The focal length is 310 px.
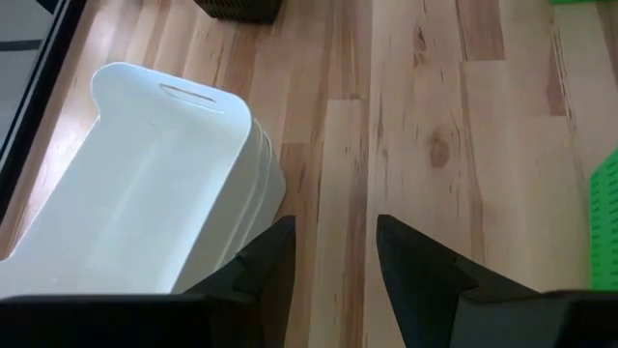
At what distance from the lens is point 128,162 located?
0.899ft

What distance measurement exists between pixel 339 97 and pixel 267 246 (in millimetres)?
269

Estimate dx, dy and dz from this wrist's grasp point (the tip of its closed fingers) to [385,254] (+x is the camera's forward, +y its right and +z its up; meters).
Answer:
(-0.014, 0.013, -0.005)

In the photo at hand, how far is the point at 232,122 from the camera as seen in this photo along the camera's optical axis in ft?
0.795

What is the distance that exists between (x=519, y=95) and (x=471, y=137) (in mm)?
63

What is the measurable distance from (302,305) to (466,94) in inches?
9.86

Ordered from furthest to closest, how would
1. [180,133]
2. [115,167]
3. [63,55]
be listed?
[63,55], [180,133], [115,167]

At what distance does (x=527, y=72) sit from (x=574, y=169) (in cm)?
10.1

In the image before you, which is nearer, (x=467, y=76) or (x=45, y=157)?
(x=467, y=76)

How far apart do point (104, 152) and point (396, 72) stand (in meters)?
0.279

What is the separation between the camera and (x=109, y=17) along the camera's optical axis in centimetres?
42.2

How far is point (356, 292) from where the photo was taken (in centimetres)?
26.5

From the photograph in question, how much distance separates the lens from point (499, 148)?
0.281 meters

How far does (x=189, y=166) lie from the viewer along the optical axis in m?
0.300

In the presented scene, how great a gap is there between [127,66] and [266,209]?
5.85 inches

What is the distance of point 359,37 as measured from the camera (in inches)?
13.50

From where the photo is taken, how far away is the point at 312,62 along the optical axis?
343 millimetres

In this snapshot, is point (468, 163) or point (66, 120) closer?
point (468, 163)

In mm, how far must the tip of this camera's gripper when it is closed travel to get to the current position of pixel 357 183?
188

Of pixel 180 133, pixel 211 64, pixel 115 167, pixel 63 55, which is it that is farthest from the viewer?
pixel 63 55

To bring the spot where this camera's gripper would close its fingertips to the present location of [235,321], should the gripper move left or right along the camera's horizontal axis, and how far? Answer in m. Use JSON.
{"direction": "left", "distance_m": 0.020}

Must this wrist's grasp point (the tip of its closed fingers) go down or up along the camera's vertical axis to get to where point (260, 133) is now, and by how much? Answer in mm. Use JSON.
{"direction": "up", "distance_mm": 48}

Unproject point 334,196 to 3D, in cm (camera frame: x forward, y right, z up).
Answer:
(29.4, 2.2, -1.9)

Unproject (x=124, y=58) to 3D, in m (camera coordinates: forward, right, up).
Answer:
(0.394, -0.238, 0.150)

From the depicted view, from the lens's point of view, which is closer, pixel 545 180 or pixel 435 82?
pixel 545 180

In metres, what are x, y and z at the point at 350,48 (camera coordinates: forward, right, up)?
(0.341, 0.042, 0.140)

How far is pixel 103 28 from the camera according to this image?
418 mm
